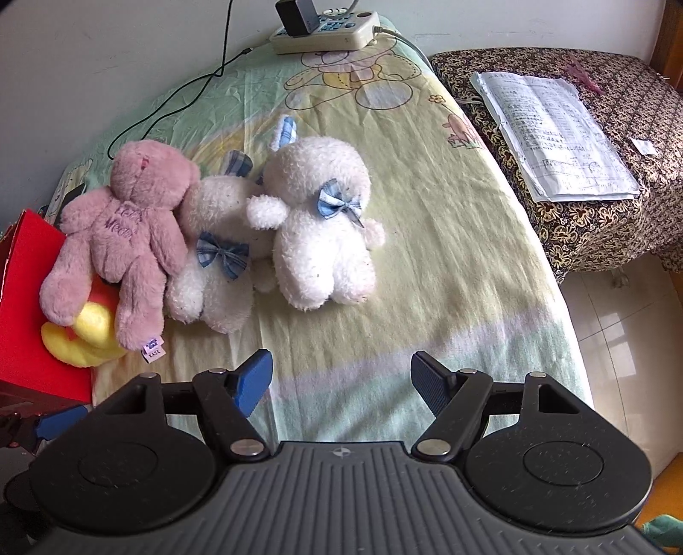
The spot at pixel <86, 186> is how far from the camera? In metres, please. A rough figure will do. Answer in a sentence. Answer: I'd say 0.42 m.
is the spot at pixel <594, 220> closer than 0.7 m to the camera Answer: yes
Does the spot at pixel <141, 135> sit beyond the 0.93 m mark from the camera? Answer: no
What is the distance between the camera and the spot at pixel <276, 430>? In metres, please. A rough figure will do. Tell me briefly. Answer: Maybe 0.20 m.
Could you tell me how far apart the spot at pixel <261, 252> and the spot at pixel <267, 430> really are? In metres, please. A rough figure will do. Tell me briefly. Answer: Roughly 0.13 m.
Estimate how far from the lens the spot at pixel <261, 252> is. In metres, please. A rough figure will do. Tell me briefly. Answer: Close to 0.23 m.
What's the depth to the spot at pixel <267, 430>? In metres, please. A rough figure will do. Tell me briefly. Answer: Depth: 0.20 m.
